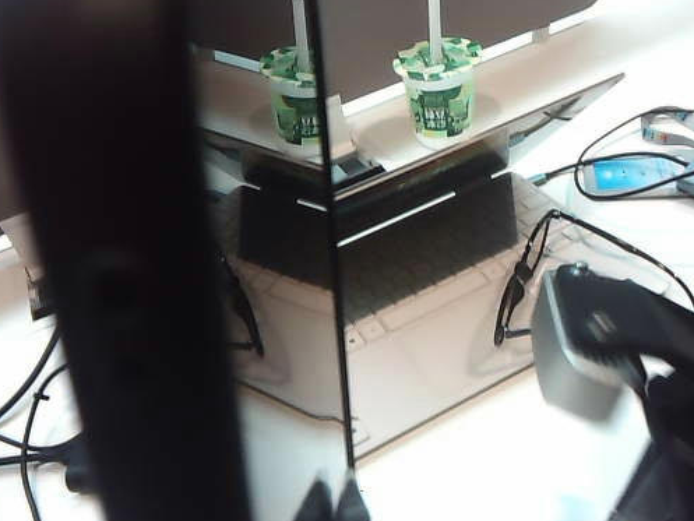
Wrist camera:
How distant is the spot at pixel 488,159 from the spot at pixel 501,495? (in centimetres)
26.3
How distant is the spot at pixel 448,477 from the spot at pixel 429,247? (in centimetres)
21.9
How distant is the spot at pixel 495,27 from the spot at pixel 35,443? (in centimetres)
67.3
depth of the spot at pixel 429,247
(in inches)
22.3
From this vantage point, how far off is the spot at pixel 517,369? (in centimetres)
45.4
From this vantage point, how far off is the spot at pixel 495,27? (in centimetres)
79.1
